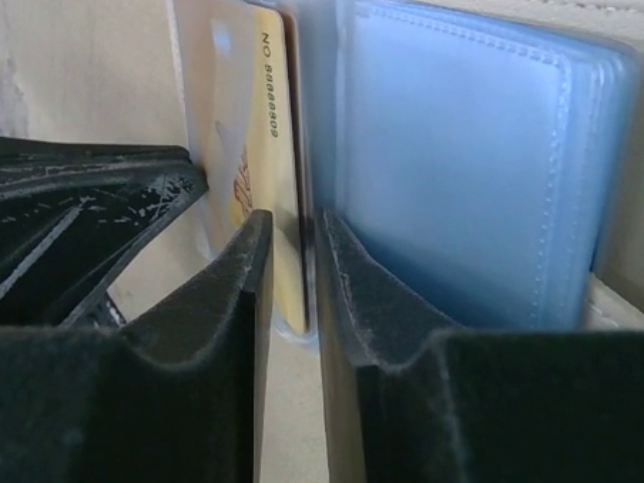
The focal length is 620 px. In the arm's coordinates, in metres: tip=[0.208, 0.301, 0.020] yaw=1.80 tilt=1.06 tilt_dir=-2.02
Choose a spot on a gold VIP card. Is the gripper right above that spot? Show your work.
Gold VIP card: at (214, 19)
Going straight down, the gripper lands at: (292, 220)
Error right in the picture ≈ -0.034 m
Error up in the picture ≈ 0.045 m
Picture right, in the arm's axes = (cos(yaw), sin(yaw)) = (cos(1.80), sin(1.80)) = (-0.227, 0.974)
Picture up, in the arm's axes = (-sin(yaw), cos(yaw)) = (-0.974, -0.227)
Move = error right × picture right + error up × picture up = -0.034 × (-0.227, 0.974) + 0.045 × (-0.974, -0.227) = (-0.036, -0.043) m
Goal = tip + move = (0.208, 0.301) + (-0.036, -0.043) = (0.172, 0.258) m
Distance to move = √((-0.036)² + (-0.043)²) = 0.056 m
Lined up (within 0.02 m)? 0.056 ≥ 0.02, so no
